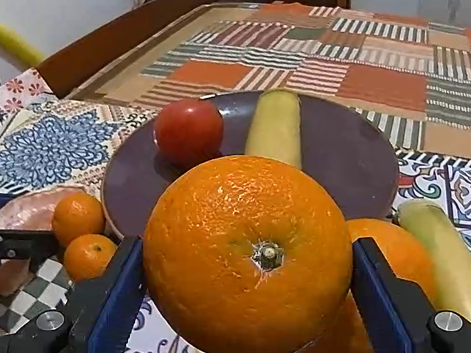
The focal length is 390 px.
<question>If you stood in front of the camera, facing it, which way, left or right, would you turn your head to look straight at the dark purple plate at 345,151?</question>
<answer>left</answer>
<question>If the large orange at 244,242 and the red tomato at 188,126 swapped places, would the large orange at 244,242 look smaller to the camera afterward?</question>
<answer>yes</answer>
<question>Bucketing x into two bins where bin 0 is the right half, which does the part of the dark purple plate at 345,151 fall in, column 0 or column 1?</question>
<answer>column 0</answer>
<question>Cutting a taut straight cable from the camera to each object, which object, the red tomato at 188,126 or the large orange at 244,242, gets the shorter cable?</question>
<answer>the large orange</answer>
